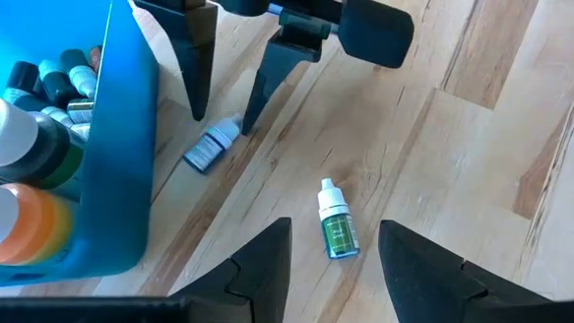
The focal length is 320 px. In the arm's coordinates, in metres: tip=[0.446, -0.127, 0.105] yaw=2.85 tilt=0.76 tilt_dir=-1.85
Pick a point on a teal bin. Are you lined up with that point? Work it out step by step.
Teal bin: pixel (124, 148)
Going straight down, the gripper lands at: (332, 271)
Error right in the image ≈ -0.121 m
Error up in the image ≈ 0.064 m
Image right, in the arm's axes = (cos(yaw), sin(yaw)) = (cos(2.85), sin(2.85)) = (-0.958, 0.287)
Image up, in the arm's axes = (-sin(yaw), cos(yaw)) = (-0.287, -0.958)
Move = error right * image right + error up * image up = -0.121 * (-0.958, 0.287) + 0.064 * (-0.287, -0.958) = (0.098, -0.096) m
New position = tip + move = (0.446, -0.127) + (0.098, -0.096) = (0.544, -0.223) m
Length of the move = sqrt(0.098^2 + (-0.096)^2) = 0.137 m
Lined up (within 0.02 m)? 0.137 >= 0.02, so no
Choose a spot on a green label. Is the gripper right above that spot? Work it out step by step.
Green label: pixel (337, 224)
Going straight down, the gripper lands at: (332, 271)
Error right in the image ≈ 0.002 m
Error up in the image ≈ 0.024 m
Image right, in the arm's axes = (cos(yaw), sin(yaw)) = (cos(2.85), sin(2.85)) = (-0.958, 0.287)
Image up, in the arm's axes = (-sin(yaw), cos(yaw)) = (-0.287, -0.958)
Move = error right * image right + error up * image up = 0.002 * (-0.958, 0.287) + 0.024 * (-0.287, -0.958) = (-0.009, -0.022) m
New position = tip + move = (0.446, -0.127) + (-0.009, -0.022) = (0.437, -0.149) m
Length of the move = sqrt((-0.009)^2 + (-0.022)^2) = 0.024 m
Lined up (within 0.02 m)? 0.024 >= 0.02, so no
